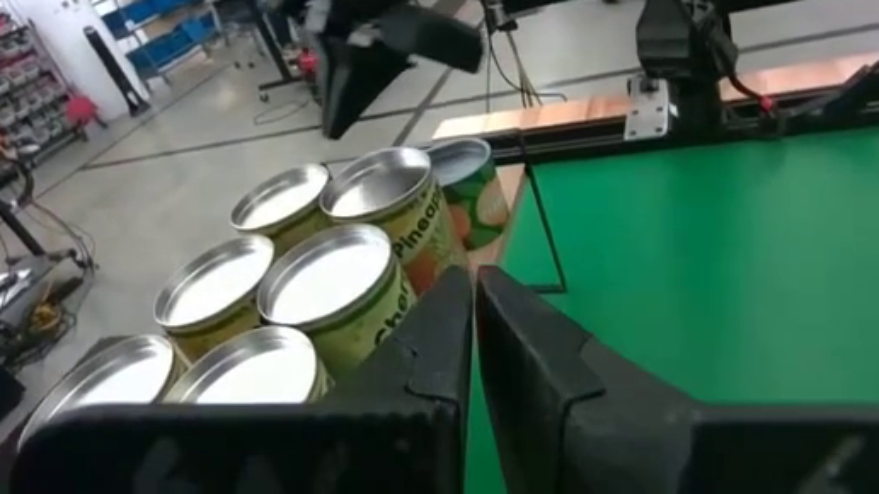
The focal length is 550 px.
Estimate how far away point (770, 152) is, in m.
0.599
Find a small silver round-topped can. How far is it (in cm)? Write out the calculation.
Position in the image: (203, 312)
Endpoints: (162, 327), (268, 267)
Span in the image = sqrt((268 - 162)^2 + (327 - 267)^2) = 122 px
Physical span: about 5.7 cm
Distance from the camera = focal length * physical span / span in the image = 550 * 5.7 / 122 = 25.7 cm
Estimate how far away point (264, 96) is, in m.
4.547
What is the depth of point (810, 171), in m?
0.554
